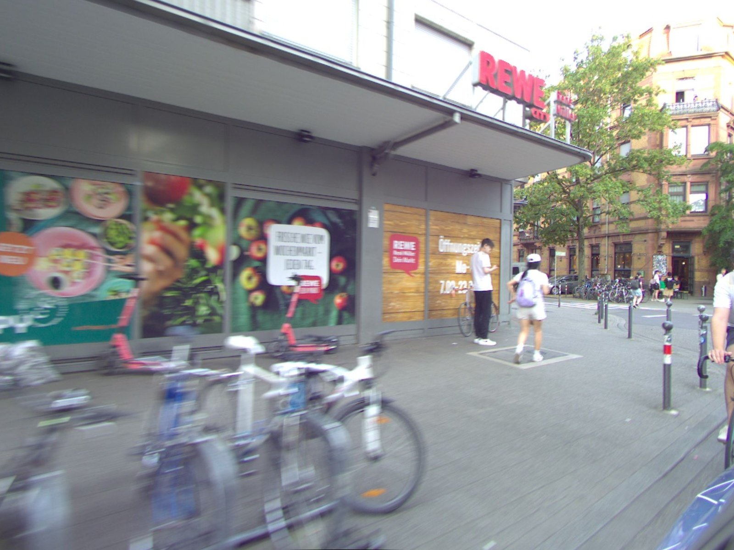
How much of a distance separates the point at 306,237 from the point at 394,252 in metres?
1.98

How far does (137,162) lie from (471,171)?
6636 millimetres

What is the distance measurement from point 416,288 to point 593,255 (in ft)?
112

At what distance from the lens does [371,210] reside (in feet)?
26.5

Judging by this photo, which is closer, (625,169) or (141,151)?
(141,151)

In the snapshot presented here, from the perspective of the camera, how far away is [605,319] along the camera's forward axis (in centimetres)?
1412

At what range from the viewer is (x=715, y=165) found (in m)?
30.2

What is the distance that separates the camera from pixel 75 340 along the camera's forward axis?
5.40 meters

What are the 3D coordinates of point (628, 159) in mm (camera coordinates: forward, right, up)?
(28379, 15849, 6780)

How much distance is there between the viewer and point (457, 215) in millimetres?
9672

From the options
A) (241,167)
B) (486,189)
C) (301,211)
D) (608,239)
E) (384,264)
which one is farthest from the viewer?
(608,239)

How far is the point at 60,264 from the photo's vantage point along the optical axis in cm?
529

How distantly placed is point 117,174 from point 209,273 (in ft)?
5.59

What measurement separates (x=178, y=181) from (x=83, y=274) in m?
1.67

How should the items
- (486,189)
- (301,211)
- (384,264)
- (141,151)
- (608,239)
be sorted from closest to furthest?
(141,151), (301,211), (384,264), (486,189), (608,239)

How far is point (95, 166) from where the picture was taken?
549 centimetres

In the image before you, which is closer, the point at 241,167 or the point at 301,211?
the point at 241,167

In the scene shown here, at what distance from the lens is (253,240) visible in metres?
6.83

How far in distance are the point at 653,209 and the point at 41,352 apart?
31.3 metres

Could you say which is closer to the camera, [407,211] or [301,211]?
[301,211]

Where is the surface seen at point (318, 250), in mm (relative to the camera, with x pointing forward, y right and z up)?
(7526, -811, 392)

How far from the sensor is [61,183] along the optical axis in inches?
207

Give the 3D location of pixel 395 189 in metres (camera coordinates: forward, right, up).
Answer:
(8.53, 0.53, 1.54)
